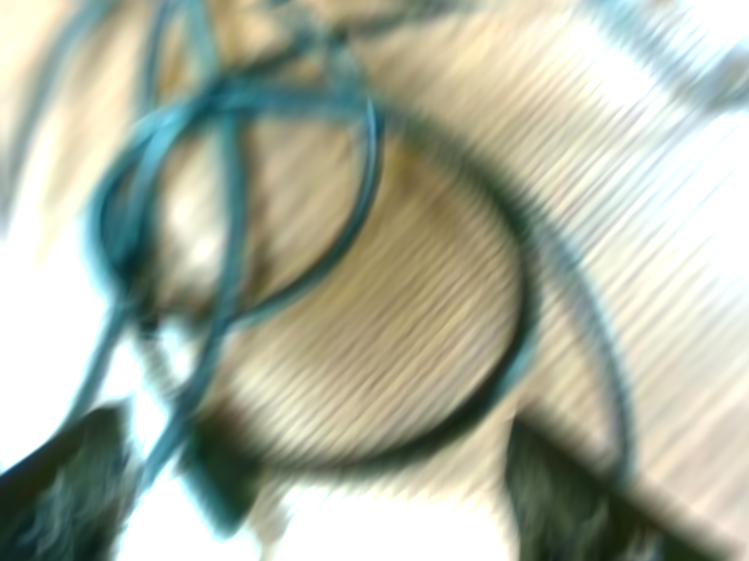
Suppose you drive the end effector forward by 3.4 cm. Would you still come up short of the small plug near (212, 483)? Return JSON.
{"value": false}
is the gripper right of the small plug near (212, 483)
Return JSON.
{"value": true}
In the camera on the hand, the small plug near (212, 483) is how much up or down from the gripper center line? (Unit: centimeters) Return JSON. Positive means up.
{"up_cm": -3.3}
